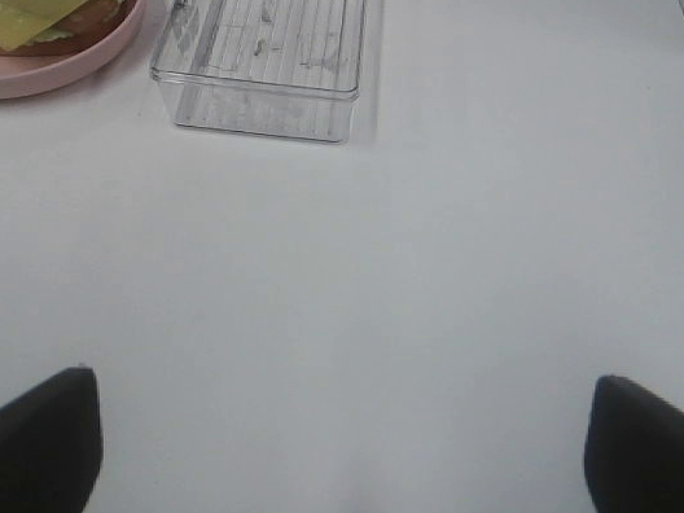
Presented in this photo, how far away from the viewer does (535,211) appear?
0.420 m

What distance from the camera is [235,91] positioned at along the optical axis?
16.20 inches

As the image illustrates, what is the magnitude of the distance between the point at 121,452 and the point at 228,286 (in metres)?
0.104

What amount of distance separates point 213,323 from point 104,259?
77mm

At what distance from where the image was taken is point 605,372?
35.9 cm

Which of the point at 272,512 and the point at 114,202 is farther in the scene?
the point at 114,202

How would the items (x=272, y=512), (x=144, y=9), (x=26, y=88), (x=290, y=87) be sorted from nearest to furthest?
1. (x=272, y=512)
2. (x=290, y=87)
3. (x=26, y=88)
4. (x=144, y=9)

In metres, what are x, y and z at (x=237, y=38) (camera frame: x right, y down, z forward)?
(-0.080, -0.167, 0.498)

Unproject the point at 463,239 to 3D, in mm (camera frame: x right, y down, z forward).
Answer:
(76, -11, 404)

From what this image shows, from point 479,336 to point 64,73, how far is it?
32.0 cm

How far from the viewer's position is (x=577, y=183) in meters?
0.436

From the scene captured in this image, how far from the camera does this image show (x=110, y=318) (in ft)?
1.178

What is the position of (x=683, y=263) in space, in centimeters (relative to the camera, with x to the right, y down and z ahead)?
(21.2, 0.4, 40.4)

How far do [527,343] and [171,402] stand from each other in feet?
0.643

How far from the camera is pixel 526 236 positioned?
40.8cm

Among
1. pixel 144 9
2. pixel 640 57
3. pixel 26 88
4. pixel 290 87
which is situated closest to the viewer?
pixel 290 87

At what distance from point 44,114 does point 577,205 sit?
1.181 feet

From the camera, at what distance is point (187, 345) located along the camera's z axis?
0.353m

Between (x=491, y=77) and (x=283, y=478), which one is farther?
(x=491, y=77)

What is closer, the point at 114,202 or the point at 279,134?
the point at 114,202

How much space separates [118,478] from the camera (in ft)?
1.026

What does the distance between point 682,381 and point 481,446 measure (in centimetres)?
12.3

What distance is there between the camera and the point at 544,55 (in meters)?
0.510
